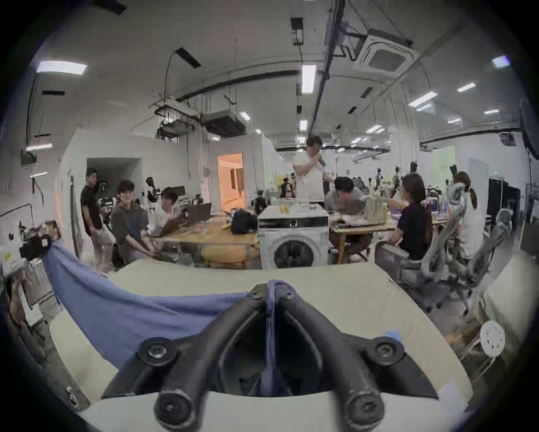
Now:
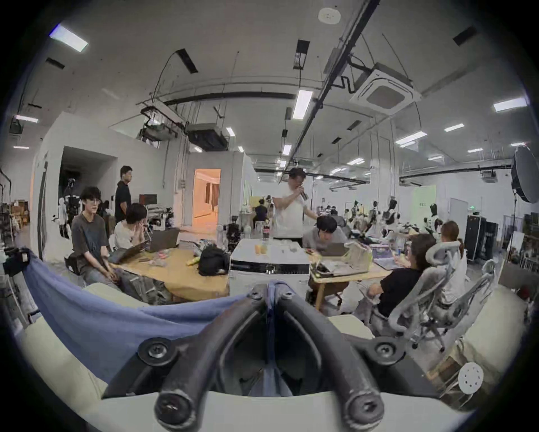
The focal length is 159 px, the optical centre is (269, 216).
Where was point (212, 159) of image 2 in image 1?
[232, 144]
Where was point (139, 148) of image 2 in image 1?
[160, 146]
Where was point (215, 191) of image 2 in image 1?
[240, 176]
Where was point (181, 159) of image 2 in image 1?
[202, 149]
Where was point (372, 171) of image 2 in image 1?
[392, 138]
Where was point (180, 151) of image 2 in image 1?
[200, 142]
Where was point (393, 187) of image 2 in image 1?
[414, 152]
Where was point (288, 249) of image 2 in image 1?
[308, 206]
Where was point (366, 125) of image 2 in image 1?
[378, 91]
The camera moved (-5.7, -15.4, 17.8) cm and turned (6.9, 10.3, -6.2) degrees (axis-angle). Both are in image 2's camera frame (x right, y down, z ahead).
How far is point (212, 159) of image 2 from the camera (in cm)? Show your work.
Same point in image 1: (232, 144)
Lens distortion: small
Without the rotation = (232, 144) rotated by (-6.9, -10.3, 6.2) degrees = (210, 158)
Disparity in x = 210 - 212 = -2 px, too small to triangulate
Estimated depth: about 570.4 cm
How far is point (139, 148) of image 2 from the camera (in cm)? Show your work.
Same point in image 1: (160, 146)
Lens distortion: too large to triangulate
Estimated depth: about 381.1 cm
